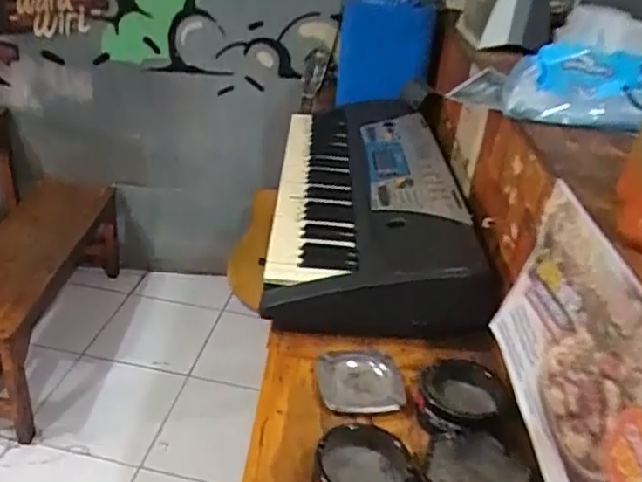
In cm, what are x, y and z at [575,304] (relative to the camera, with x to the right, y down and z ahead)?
(25.2, 6.3, 60.8)

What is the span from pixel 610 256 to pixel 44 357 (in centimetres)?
196.7

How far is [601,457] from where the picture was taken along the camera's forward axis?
51.4 cm

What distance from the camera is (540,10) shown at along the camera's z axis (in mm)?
1330

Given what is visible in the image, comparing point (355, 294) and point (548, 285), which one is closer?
point (548, 285)

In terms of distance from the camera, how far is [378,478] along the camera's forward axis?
0.653 meters

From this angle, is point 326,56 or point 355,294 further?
point 326,56

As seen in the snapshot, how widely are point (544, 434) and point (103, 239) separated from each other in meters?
2.062

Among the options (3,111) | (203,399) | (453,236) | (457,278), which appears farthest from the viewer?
(3,111)

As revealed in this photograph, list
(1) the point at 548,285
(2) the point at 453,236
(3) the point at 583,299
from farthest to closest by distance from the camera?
(2) the point at 453,236
(1) the point at 548,285
(3) the point at 583,299

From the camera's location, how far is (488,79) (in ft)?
3.512

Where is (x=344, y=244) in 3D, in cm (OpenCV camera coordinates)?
(4.1, 0.5, 102.8)

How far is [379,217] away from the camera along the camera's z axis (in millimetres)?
1025

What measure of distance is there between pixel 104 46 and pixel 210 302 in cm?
109.4

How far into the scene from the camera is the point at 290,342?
0.869 meters

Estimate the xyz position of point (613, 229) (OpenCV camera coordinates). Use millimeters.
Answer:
(283, -11, 593)

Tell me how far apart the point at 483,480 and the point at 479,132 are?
630 mm

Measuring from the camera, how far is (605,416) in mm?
517

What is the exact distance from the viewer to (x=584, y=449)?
544 mm

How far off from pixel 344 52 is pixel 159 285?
1183 millimetres

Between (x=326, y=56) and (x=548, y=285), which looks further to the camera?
(x=326, y=56)

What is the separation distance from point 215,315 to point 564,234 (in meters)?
1.838

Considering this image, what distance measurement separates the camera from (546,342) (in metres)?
0.643
